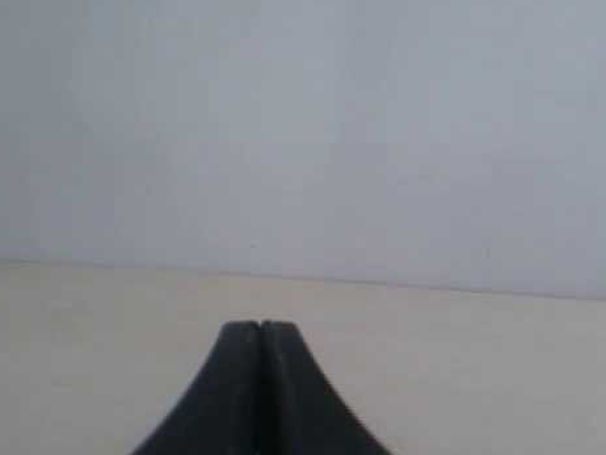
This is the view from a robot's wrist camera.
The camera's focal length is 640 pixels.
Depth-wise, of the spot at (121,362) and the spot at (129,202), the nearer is the spot at (121,362).
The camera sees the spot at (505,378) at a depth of 22.9 in.
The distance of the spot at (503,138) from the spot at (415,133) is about 3.4 in.
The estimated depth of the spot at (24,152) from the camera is 25.6 in.
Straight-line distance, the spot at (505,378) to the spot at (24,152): 20.1 in.
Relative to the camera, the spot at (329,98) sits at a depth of 24.7 in.
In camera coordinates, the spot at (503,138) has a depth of 25.7 in.
